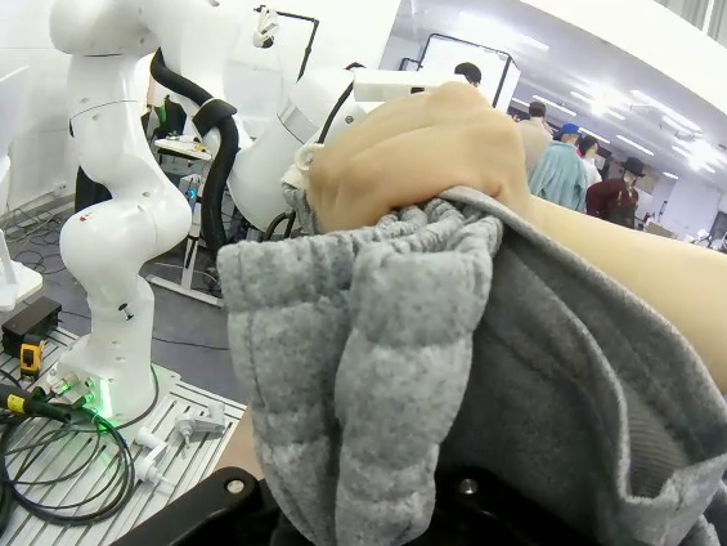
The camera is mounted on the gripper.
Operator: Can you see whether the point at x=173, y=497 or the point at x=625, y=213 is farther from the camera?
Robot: Of the point at x=173, y=497 and the point at x=625, y=213, the one farther from the camera is the point at x=625, y=213.
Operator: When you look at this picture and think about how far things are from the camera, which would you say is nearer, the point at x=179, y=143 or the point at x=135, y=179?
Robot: Measured from the camera, the closer of the point at x=179, y=143 and the point at x=135, y=179 is the point at x=135, y=179.
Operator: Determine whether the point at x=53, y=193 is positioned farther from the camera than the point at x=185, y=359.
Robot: Yes.
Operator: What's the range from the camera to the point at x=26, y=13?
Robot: The point at x=26, y=13 appears at a camera distance of 6.1 feet.
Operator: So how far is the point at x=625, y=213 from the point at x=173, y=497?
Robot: In the real scene, the point at x=625, y=213 and the point at x=173, y=497 are separated by 12.9 feet, point to point.
